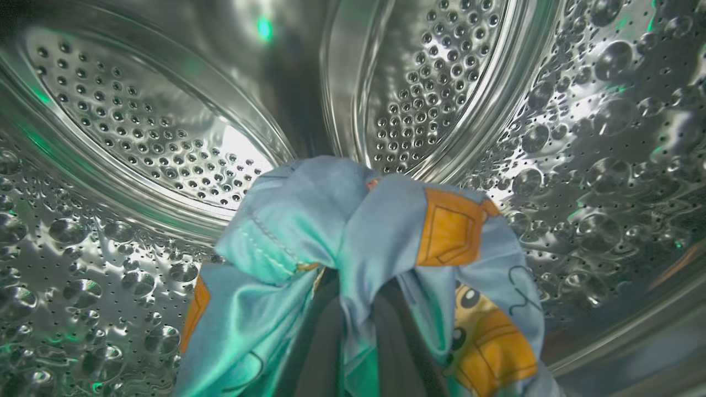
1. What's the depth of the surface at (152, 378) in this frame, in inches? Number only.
7.6
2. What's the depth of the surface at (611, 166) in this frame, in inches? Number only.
7.0
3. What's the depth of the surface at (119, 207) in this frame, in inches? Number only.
10.6
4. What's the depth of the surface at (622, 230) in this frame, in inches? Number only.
6.6
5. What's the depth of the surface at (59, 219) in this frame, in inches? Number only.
8.8
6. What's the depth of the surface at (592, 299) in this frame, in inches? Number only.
6.6
